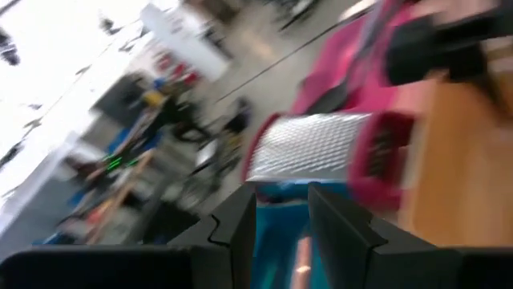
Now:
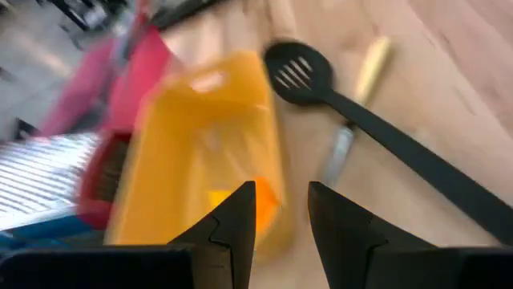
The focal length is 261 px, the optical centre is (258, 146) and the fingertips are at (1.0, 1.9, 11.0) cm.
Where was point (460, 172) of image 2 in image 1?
out of view
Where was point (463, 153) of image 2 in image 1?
out of view
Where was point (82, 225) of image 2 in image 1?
[351, 197]
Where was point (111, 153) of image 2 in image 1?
[378, 135]
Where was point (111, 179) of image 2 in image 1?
[379, 157]
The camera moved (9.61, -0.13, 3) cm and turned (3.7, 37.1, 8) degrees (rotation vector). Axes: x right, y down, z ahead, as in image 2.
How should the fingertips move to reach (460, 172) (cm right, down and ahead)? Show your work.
Match in image 1: out of view, so can't triangulate
Depth by eye: about 18.9 cm
Right of the camera: about 14.8 cm
Down from the camera: about 1.9 cm
Offset = (right, down, depth) - fingertips = (14.8, 1.9, 18.9) - (1.0, 1.9, 11.0) = (13.8, 0.0, 7.9) cm
Between the fingers? no
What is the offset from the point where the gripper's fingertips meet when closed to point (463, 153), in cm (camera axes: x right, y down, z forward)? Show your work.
Match in image 1: out of view, so can't triangulate
Depth by eye: about 20.6 cm
Right of the camera: about 16.4 cm
Down from the camera: about 0.5 cm
Offset = (right, down, depth) - fingertips = (16.4, 0.5, 20.6) - (1.0, 1.9, 11.0) = (15.4, -1.4, 9.6) cm
Between the fingers? no
